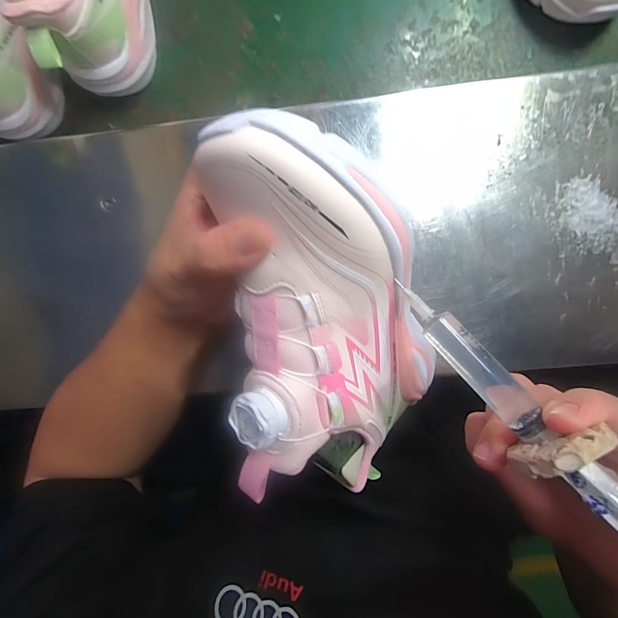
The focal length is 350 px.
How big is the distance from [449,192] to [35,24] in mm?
308

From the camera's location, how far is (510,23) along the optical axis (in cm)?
28.8

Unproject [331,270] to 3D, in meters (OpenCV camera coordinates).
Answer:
(0.011, -0.018, 0.162)

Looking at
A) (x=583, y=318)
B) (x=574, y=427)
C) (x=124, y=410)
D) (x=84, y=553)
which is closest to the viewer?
(x=574, y=427)

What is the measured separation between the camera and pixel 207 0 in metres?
0.30

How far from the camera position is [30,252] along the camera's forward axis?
4.424 ft

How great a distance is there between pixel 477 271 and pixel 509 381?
0.525 feet

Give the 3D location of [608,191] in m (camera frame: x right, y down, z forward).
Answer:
(0.239, -0.093, 0.275)

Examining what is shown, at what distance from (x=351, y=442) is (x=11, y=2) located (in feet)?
1.13

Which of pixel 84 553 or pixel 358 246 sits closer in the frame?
pixel 358 246

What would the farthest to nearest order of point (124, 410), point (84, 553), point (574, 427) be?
point (124, 410)
point (84, 553)
point (574, 427)

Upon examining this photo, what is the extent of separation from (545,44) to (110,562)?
1.633 feet

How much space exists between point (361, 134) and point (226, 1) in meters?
0.17

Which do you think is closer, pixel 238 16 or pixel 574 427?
pixel 574 427

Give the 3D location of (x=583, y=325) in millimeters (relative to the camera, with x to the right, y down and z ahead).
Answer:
(231, 14, 291)

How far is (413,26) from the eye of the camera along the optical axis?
0.29 metres

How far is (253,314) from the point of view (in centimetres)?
17.6

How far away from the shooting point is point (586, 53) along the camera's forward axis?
0.29 metres

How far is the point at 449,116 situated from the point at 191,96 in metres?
0.22

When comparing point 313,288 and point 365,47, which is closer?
point 313,288

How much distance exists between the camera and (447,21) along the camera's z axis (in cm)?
29.2

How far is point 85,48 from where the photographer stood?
0.837 feet

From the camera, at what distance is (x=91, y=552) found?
217mm
